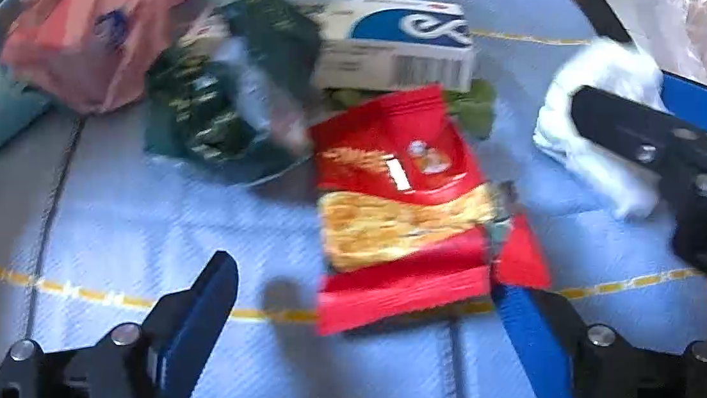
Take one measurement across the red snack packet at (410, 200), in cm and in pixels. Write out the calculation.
Physical size ~ 5.5 cm
Edge pixels: (322, 223), (486, 182)
Size in pixels = sqrt((486 - 322)**2 + (223 - 182)**2) = 169 px
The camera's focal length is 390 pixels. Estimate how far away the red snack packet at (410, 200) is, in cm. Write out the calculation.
Distance from the camera = focal length * physical size / size in pixels = 390 * 5.5 / 169 = 12.7 cm
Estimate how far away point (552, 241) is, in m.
0.15
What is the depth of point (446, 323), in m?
0.13
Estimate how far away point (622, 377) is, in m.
0.06
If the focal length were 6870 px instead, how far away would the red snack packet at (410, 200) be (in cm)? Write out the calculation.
Distance from the camera = focal length * physical size / size in pixels = 6870 * 5.5 / 169 = 223.6 cm
